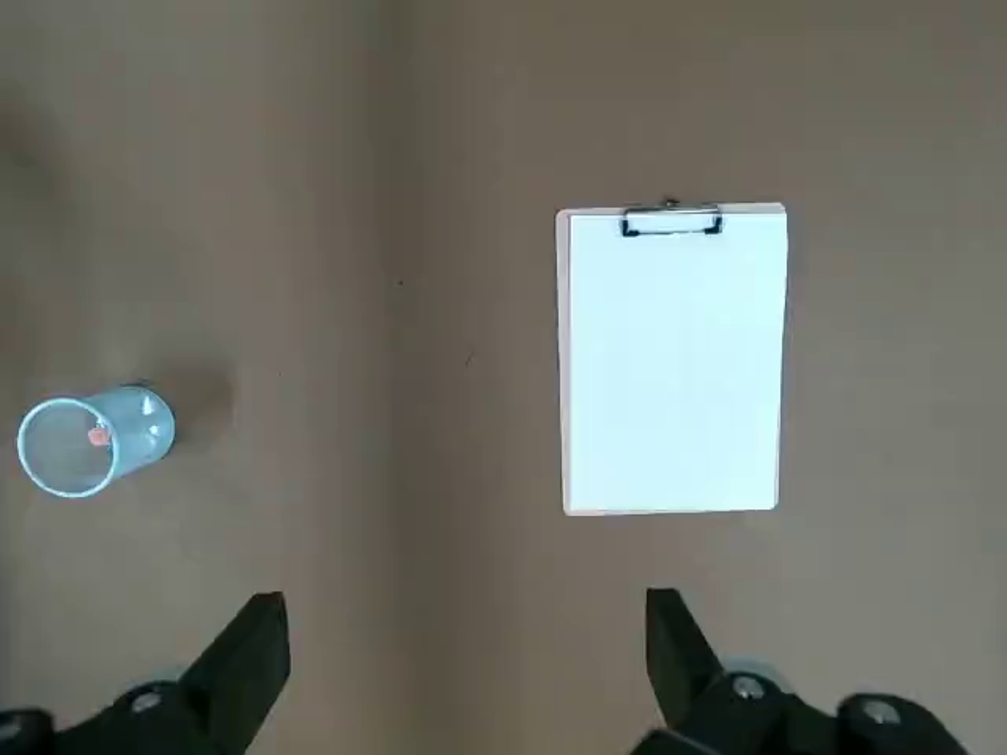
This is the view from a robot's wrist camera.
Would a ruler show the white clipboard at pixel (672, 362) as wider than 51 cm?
No.
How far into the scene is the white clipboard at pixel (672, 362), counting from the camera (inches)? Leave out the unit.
24
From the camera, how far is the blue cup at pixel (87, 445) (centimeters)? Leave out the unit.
58
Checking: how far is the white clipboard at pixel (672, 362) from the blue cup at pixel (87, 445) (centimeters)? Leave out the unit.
58
